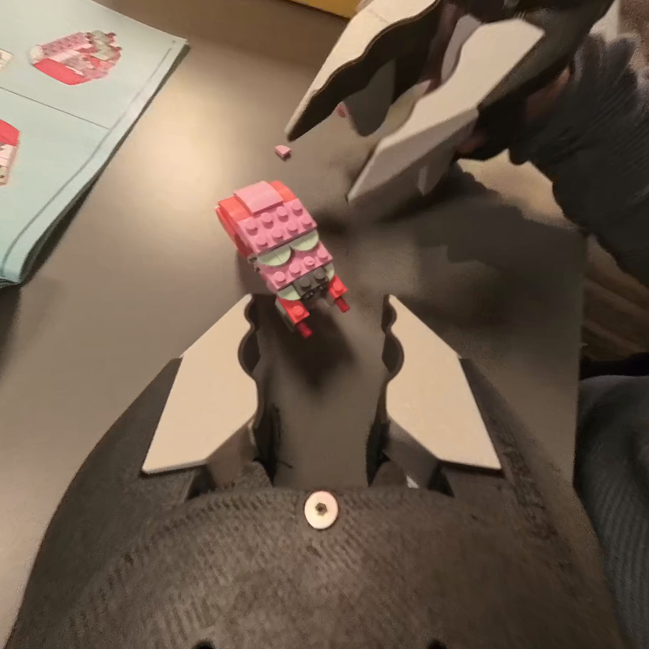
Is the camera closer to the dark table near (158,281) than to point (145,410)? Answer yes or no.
no

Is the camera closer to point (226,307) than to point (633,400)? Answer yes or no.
yes

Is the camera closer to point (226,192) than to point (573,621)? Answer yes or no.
no

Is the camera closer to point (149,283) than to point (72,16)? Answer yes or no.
yes

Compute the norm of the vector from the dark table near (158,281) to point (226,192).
approximately 6.9 centimeters

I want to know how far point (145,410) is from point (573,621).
approximately 9.2 centimeters

